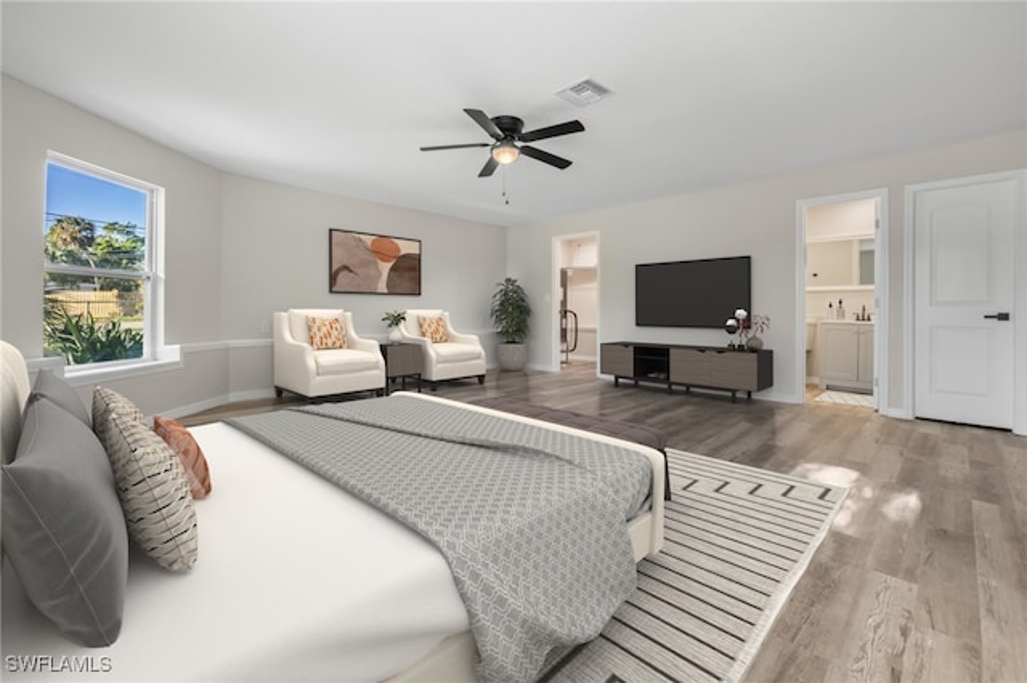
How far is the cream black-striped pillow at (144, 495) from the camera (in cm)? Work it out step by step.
Opposite edges: (132, 416), (178, 573)
Physical span ≈ 31.6 cm
Apparent span = sqrt((178 - 132)^2 + (573 - 416)^2) = 164 px
Focal length ≈ 470 px
Depth = focal length * physical span / apparent span = 470 * 31.6 / 164 = 90.6 cm
